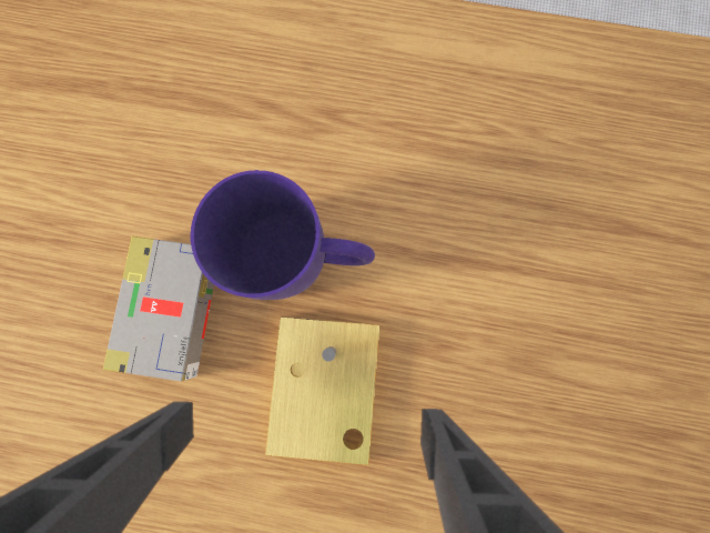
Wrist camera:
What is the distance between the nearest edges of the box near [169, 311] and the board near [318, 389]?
Approx. 59 mm
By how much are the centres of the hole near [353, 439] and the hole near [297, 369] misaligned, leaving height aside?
Approx. 64 mm
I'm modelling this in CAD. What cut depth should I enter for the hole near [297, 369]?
Approx. 6 mm
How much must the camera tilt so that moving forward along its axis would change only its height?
Approx. 8°
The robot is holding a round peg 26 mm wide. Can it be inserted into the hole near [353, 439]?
No
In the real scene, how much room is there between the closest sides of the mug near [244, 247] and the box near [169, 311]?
Approx. 13 mm
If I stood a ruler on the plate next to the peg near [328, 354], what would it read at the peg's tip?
Approx. 20 mm
